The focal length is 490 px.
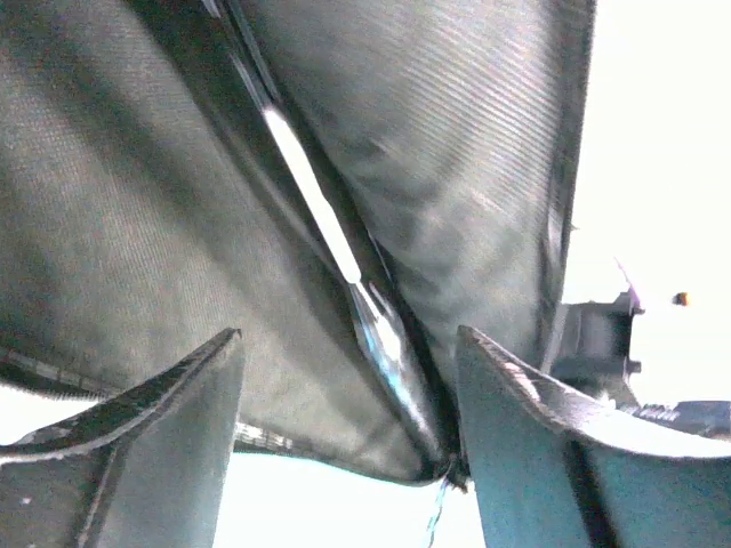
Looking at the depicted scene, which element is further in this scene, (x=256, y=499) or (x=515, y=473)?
(x=256, y=499)

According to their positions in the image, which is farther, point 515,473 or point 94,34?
point 94,34

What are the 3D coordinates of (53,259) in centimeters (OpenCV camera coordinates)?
(-11.5, -0.5, 17.8)

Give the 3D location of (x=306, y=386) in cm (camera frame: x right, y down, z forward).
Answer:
(-3.2, 6.2, 27.0)

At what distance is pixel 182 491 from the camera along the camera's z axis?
0.091 meters

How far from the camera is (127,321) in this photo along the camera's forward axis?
8.01 inches

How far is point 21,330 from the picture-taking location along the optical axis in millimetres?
170

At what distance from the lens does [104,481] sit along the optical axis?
0.063 m

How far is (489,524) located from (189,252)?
16.6cm

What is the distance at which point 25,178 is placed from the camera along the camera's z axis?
0.555 ft

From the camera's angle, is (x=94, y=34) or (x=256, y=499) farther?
(x=256, y=499)

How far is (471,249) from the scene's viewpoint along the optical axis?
0.218 m

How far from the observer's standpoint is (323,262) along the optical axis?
264mm

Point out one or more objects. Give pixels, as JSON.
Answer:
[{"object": "shiny strip", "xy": [320, 211]}]

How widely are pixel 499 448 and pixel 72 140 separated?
0.179m

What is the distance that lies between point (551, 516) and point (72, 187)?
0.188m

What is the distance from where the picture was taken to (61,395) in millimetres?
182

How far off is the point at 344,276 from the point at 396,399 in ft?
0.314
